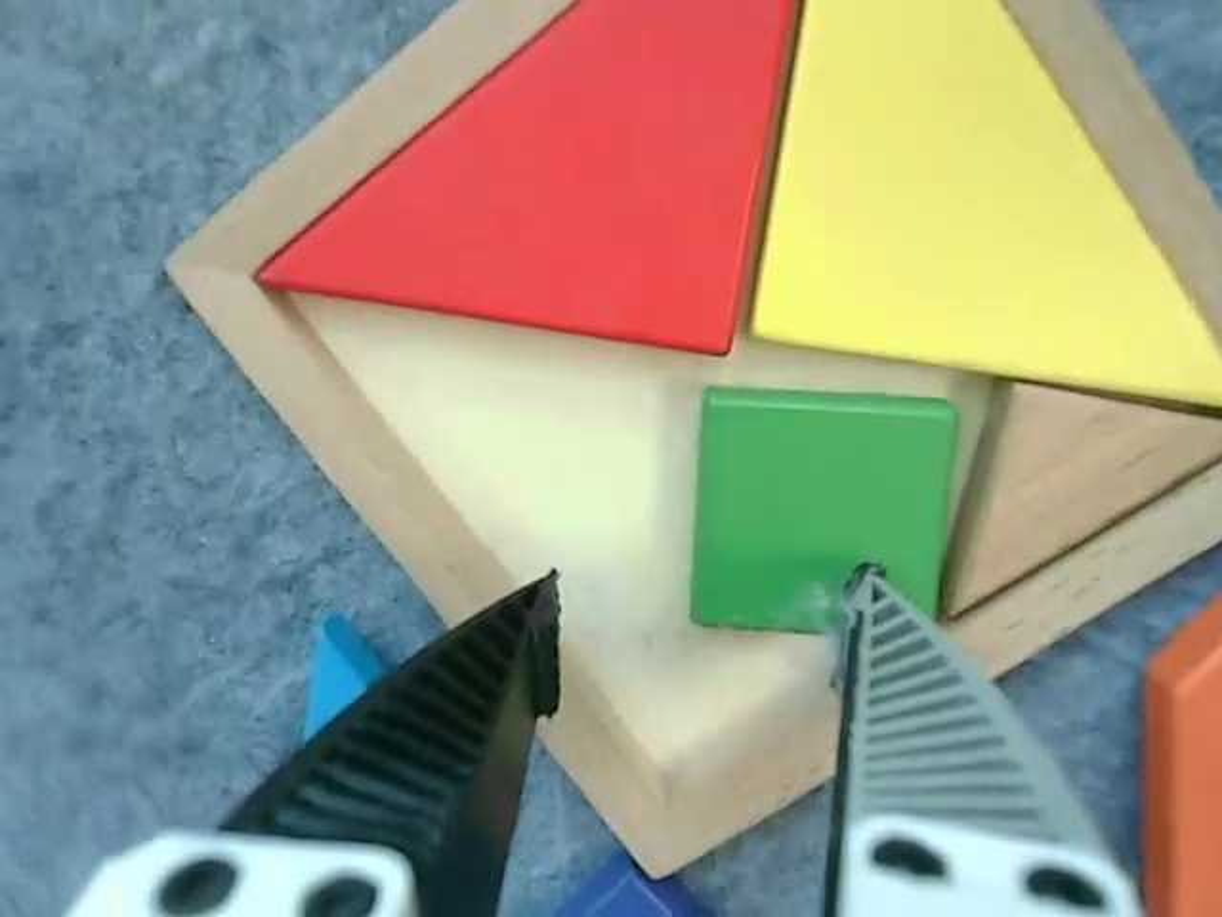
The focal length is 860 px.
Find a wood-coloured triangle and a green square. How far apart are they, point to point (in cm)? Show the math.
Wood-coloured triangle: at (1070, 480), depth: about 11.6 cm
Green square: at (825, 501), depth: about 11.9 cm
Difference in the image plane: about 3.2 cm
Depth difference = 11.9 - 11.6 = 0.3 cm
Total distance = sqrt(difference in the image plane^2 + depth difference^2) = sqrt(3.2^2 + 0.3^2) = 3.2 cm
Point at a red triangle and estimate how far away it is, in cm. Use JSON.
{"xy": [575, 172], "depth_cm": 11.4}
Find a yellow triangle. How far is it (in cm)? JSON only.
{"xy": [955, 191], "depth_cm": 10.9}
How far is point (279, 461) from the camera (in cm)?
13.4
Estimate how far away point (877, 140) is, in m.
0.109
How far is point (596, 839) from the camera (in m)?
0.142
